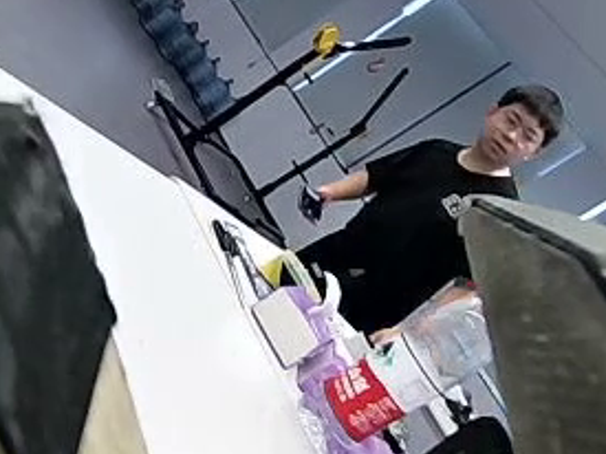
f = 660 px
(1) i need the depth for the spot at pixel column 210, row 247
Solution: 0.934 m
(2) Which one is less deep in the scene, the spot at pixel column 89, row 287 or the spot at pixel column 338, row 430?
Solution: The spot at pixel column 89, row 287
(3) I want the one farther from the camera, the spot at pixel column 186, row 212 or the spot at pixel column 73, row 245.
Solution: The spot at pixel column 186, row 212
(4) What's the depth of the spot at pixel column 256, row 294 in this frame?
Solution: 1.038 m
(5) Camera-to-spot at pixel column 353, row 373 range?
Solution: 0.912 m
